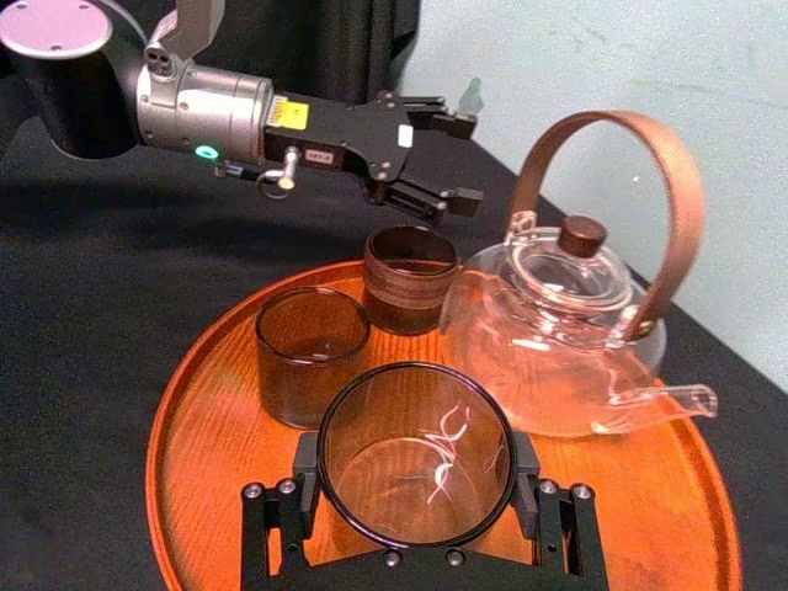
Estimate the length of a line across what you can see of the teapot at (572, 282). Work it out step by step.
True size ~ 18.6 cm
Edge pixels: (561, 121), (583, 435)
Size in pixels = sqrt((583 - 561)**2 + (435 - 121)**2) = 315 px
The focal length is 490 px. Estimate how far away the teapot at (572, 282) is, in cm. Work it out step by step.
Distance from the camera = focal length * true size / size in pixels = 490 * 18.6 / 315 = 28.9 cm
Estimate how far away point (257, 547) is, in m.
0.139
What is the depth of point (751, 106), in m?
0.386
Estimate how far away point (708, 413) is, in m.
0.232
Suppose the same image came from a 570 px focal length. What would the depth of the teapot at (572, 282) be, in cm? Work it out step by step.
Distance from the camera = focal length * true size / size in pixels = 570 * 18.6 / 315 = 33.7 cm
